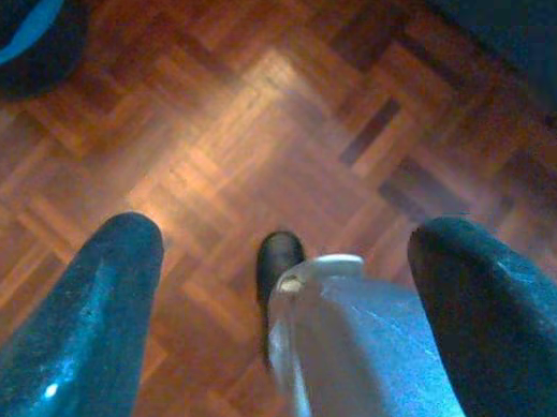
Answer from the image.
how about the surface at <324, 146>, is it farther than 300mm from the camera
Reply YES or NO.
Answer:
YES
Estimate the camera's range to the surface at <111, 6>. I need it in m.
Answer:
0.64m, roughly.
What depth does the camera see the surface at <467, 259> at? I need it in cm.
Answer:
8cm from the camera.
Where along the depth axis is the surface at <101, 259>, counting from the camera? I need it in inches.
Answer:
3in, roughly.
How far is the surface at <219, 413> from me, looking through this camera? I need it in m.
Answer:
About 0.60m.
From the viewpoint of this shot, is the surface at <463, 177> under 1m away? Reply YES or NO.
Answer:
YES
